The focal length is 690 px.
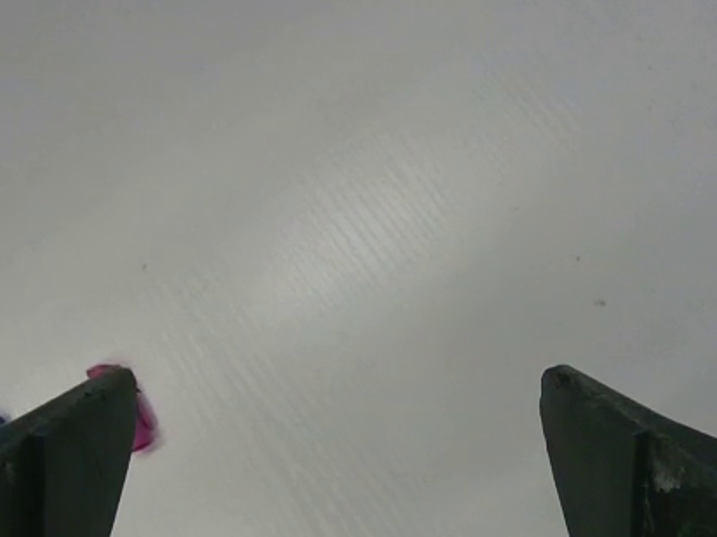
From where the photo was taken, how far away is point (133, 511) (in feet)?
0.933

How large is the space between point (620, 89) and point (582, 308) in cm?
9.9

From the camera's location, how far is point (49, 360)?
308 mm

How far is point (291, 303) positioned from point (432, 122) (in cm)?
10.2

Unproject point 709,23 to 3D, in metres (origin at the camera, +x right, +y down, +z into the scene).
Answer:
(0.152, -0.106, 0.304)

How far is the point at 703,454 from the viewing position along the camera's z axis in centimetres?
9.2

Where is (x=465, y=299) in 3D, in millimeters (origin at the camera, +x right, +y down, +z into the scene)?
(45, 13, 288)

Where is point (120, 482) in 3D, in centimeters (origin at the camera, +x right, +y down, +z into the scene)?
(-4.8, 4.4, 13.5)

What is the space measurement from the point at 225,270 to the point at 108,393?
17.8cm

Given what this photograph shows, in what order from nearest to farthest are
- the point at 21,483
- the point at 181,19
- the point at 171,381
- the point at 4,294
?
the point at 21,483, the point at 171,381, the point at 4,294, the point at 181,19

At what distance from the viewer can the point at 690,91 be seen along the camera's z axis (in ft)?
0.975

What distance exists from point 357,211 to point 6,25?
21.9 centimetres

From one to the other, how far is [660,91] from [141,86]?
239mm

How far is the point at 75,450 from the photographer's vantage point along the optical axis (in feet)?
0.370

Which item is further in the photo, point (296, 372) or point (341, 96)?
point (341, 96)

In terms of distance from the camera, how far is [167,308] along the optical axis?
0.306m

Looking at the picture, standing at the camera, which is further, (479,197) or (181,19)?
(181,19)

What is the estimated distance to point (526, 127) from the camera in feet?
0.996

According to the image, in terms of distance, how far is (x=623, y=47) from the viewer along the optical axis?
0.307 metres

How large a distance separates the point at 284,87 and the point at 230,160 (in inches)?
1.70

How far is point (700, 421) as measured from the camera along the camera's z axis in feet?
0.861

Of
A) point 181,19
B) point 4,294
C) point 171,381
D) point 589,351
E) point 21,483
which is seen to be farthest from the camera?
point 181,19
